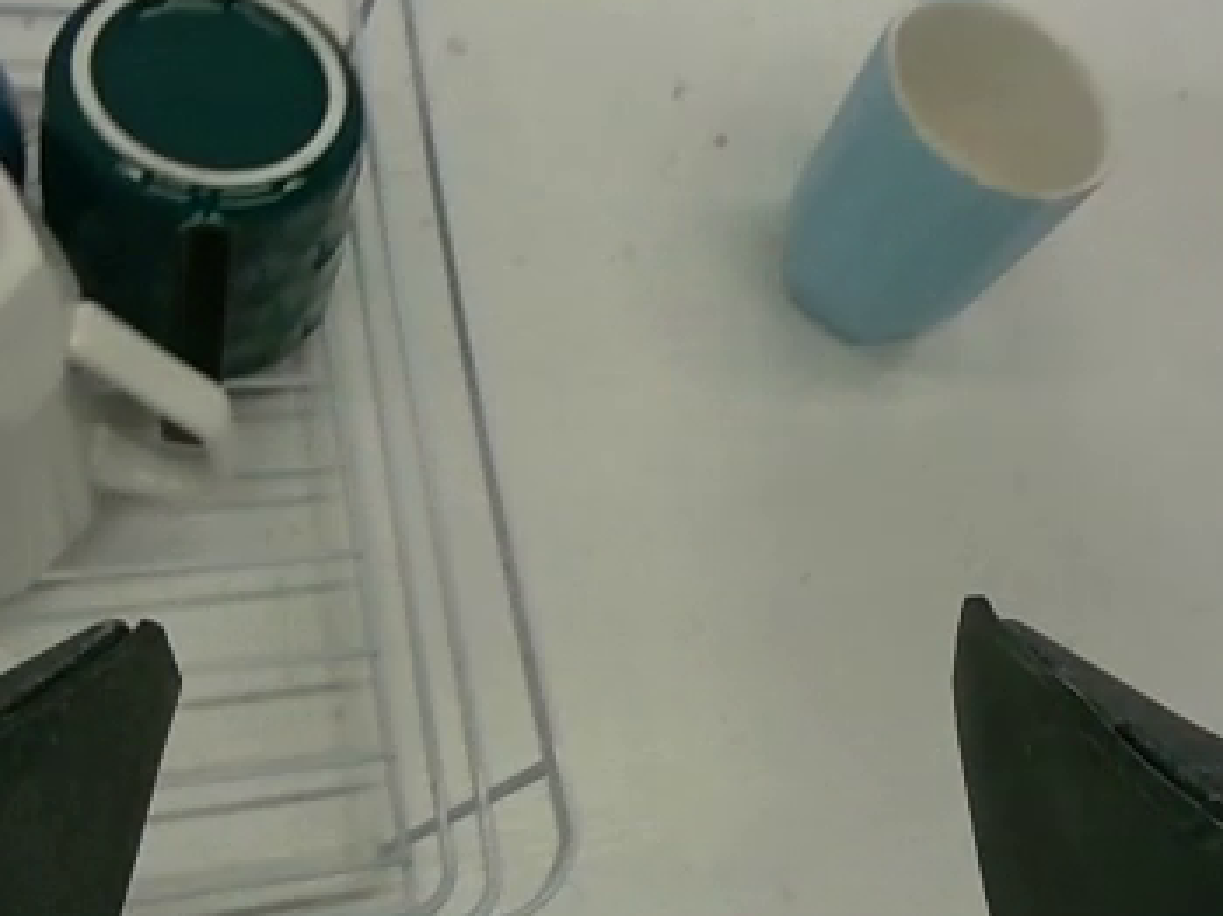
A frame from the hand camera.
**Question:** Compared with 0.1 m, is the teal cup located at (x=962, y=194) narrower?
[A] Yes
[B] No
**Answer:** [A]

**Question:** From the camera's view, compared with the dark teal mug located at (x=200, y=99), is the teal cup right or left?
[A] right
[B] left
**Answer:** [A]

